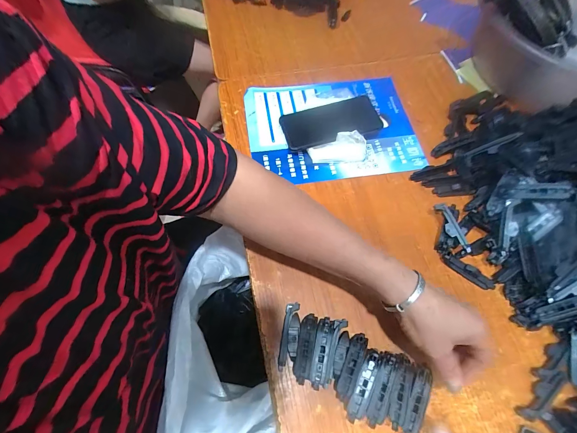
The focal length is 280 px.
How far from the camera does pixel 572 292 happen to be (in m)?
0.338

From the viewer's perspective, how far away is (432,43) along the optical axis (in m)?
0.658

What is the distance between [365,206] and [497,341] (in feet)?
0.776

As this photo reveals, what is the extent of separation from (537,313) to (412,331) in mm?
198

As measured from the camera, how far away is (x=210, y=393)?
36.4cm

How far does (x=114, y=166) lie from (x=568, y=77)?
2.127 ft

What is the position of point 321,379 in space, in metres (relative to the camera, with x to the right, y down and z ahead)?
(0.036, 0.178, 0.311)

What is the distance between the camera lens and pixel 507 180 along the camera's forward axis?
1.287ft

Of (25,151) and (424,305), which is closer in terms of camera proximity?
(25,151)

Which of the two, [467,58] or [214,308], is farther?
[467,58]

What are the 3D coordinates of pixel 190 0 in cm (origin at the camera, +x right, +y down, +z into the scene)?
(-31.8, -70.1, 92.1)

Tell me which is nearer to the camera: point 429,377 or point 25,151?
point 25,151

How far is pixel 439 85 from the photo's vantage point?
0.573 meters

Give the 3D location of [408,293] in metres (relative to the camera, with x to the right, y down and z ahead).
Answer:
(0.116, 0.074, 0.273)

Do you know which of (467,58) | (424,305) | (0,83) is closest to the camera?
(0,83)

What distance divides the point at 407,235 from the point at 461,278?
90 mm

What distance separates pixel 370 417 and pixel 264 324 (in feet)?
0.491

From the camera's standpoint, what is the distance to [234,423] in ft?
1.069

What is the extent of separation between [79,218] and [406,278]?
29.0 cm

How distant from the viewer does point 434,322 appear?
271mm

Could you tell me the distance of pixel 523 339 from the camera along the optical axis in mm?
360

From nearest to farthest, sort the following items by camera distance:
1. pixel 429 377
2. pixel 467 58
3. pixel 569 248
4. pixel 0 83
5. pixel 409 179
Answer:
pixel 0 83, pixel 429 377, pixel 569 248, pixel 409 179, pixel 467 58

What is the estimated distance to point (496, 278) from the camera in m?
0.384
